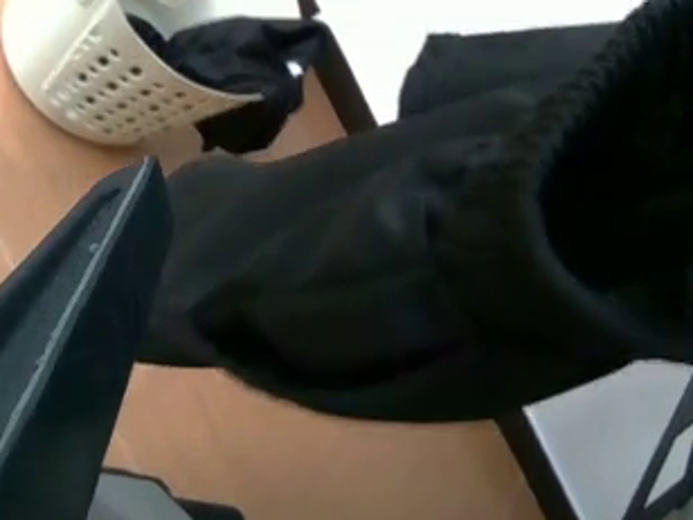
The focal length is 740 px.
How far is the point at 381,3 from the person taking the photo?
156.2 centimetres

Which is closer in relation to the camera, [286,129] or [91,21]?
[91,21]

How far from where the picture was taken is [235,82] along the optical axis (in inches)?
43.83

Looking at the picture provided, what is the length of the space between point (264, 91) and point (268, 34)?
92 millimetres

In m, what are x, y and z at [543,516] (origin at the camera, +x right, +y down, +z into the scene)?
(0.510, 0.657, 1.892)

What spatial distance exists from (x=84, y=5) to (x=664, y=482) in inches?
34.30

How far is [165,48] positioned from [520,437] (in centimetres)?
123.8

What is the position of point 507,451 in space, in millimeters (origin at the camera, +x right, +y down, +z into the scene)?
(408, 478, 1850)

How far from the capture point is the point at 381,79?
65.59 inches

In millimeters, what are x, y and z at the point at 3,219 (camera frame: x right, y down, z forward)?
(-520, -64, 1140)

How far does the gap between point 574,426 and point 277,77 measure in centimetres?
108.1

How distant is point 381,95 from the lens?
168.4cm

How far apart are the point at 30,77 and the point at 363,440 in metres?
0.902

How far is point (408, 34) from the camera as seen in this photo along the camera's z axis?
1.561 metres

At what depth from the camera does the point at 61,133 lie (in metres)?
1.206

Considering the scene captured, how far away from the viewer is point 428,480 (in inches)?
63.65

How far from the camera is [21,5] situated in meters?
1.052

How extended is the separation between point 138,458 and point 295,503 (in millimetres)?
316

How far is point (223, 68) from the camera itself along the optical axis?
3.674ft

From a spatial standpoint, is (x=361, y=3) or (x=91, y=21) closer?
(x=91, y=21)
